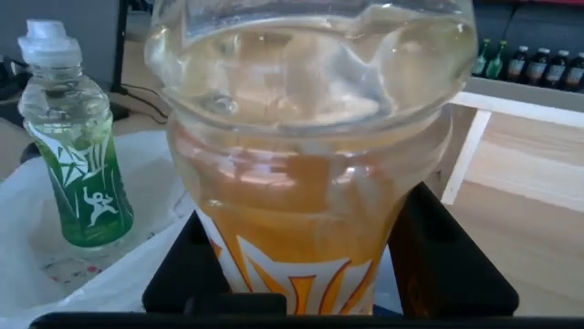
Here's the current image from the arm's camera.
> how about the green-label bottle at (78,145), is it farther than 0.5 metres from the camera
no
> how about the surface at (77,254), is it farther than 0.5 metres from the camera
no
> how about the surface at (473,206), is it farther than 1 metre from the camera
no
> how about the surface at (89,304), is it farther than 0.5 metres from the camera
no
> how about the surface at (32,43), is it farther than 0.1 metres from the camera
yes
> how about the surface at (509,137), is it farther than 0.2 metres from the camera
yes
